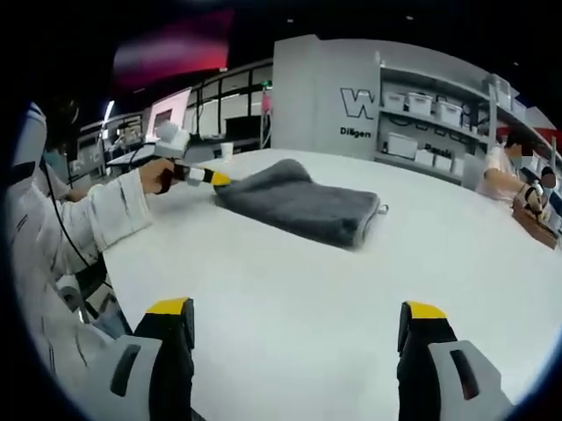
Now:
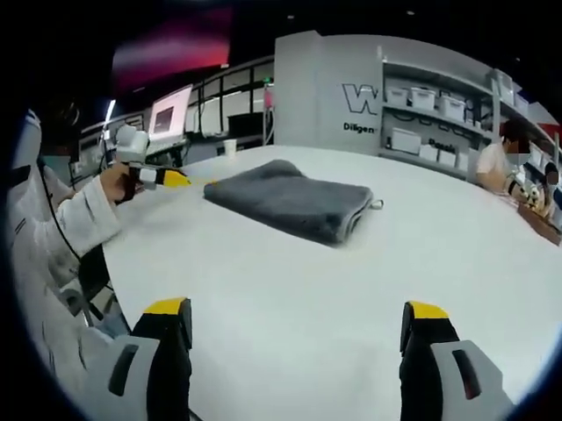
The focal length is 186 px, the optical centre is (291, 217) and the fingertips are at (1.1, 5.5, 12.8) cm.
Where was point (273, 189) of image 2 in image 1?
[284, 193]
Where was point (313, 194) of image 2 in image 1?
[323, 199]
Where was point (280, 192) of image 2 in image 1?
[291, 197]
